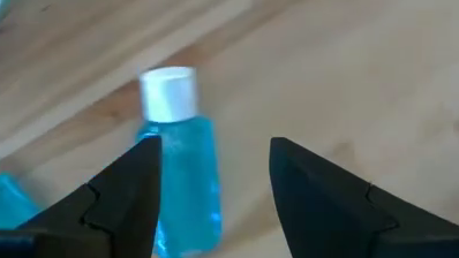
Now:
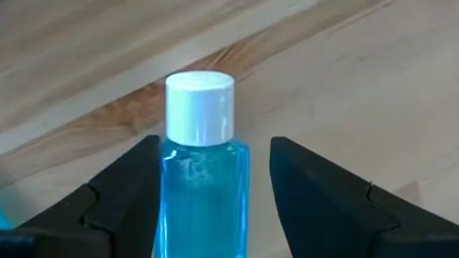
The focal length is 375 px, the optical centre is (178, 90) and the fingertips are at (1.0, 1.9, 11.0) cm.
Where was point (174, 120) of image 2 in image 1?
[151, 104]
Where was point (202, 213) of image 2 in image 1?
[179, 177]
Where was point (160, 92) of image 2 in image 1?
[137, 87]
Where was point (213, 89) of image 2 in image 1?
[180, 77]
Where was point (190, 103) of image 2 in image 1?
[163, 89]
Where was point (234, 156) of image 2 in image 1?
[201, 127]
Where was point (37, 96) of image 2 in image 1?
[44, 99]
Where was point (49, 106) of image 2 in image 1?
[53, 106]
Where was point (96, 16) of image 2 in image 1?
[84, 33]
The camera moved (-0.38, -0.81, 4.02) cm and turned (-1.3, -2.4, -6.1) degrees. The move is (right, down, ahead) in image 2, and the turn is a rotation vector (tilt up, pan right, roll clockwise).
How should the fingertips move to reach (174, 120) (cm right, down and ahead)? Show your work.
In image 1: (151, 104)
Lens distortion: small
With the camera's turn undone = (151, 104) rotated by (1.3, 2.4, 6.1) degrees = (166, 93)
Shift in y = 93 − 120 = -27 px
Pixels from centre = 93 − 90 = 3 px
Depth = (focal length × move down − pixels from centre × move ahead) / shift = (375 × (-0.81) − 3 × 4.02) / (-27) = (-303.75 − 12.06) / (-27) = -315.81 / (-27) = 11.7 cm
Right of the camera = (x − centre x) × depth / focal length = (174 − 178) × 11.7 / 375 = -0.1 cm
Down from the camera = (y − centre y) × depth / focal length = (120 − 90) × 11.7 / 375 = 0.9 cm
Offset = (right, down, depth) − fingertips = (-0.1, 0.9, 11.7) − (1.0, 1.9, 11.0) = (-1.1, -1.0, 0.7) cm
Between the fingers? maybe
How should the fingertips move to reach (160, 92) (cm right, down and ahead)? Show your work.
In image 1: (137, 87)
Lens distortion: small
With the camera's turn undone = (137, 87) rotated by (1.3, 2.4, 6.1) degrees = (154, 75)
Shift in y = 75 − 92 = -17 px
Pixels from centre = 75 − 90 = -15 px
Depth = (focal length × move down − pixels from centre × move ahead) / shift = (375 × (-0.81) − (-15) × 4.02) / (-17) = (-303.75 − (-60.3)) / (-17) = -243.45 / (-17) = 14.3 cm
Right of the camera = (x − centre x) × depth / focal length = (160 − 178) × 14.3 / 375 = -0.7 cm
Down from the camera = (y − centre y) × depth / focal length = (92 − 90) × 14.3 / 375 = 0.1 cm
Offset = (right, down, depth) − fingertips = (-0.7, 0.1, 14.3) − (1.0, 1.9, 11.0) = (-1.7, -1.8, 3.3) cm
Between the fingers? no
